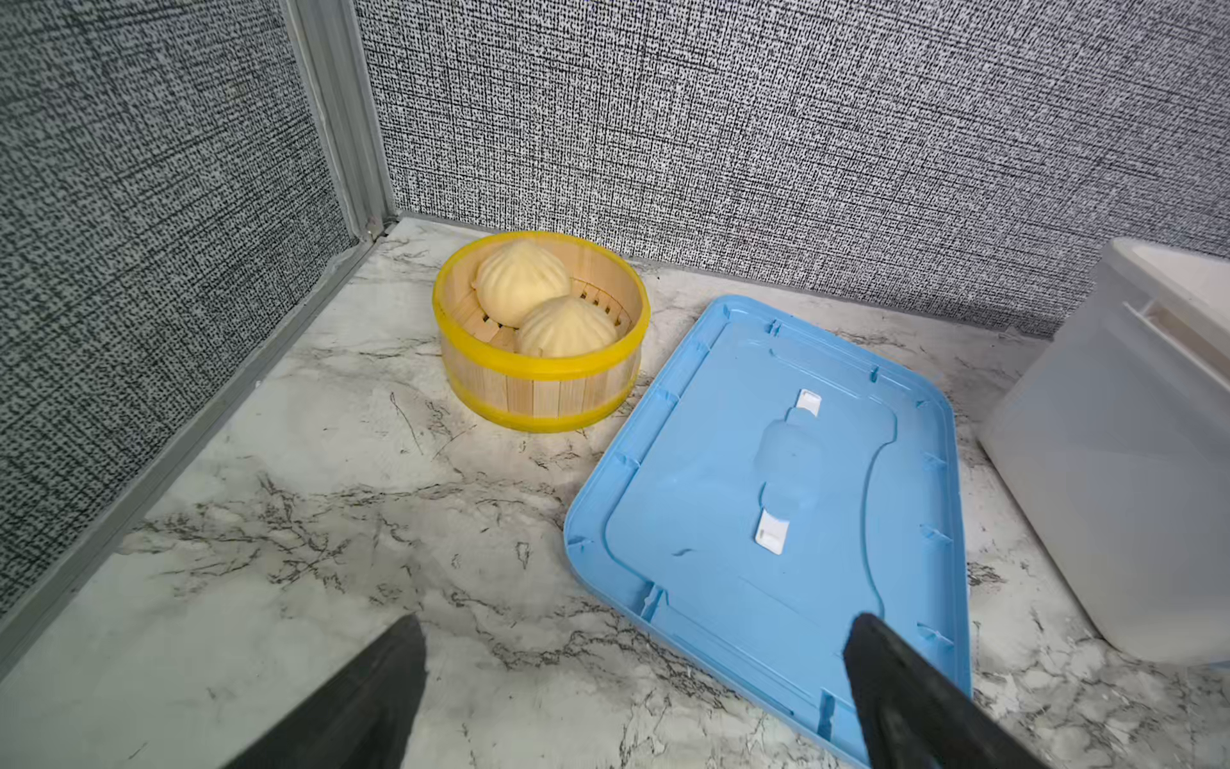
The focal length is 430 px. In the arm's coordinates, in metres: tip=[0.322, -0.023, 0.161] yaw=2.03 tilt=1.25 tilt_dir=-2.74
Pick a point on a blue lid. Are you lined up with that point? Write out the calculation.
Blue lid: pixel (724, 452)
Where the gripper would land if lowered straight down: (574, 755)
Error right in the image ≈ 0.100 m
Error up in the image ≈ 0.174 m
Image right, in the arm's axes = (cos(yaw), sin(yaw)) = (cos(2.03), sin(2.03)) = (-0.443, 0.896)
Image up, in the arm's axes = (-sin(yaw), cos(yaw)) = (-0.896, -0.443)
Move = error right × image right + error up × image up = 0.100 × (-0.443, 0.896) + 0.174 × (-0.896, -0.443) = (-0.200, 0.013) m
Target = tip + move = (0.322, -0.023) + (-0.200, 0.013) = (0.122, -0.010) m
Distance to move = √((-0.200)² + 0.013²) = 0.200 m
Lined up (within 0.02 m)? 0.200 ≥ 0.02, so no
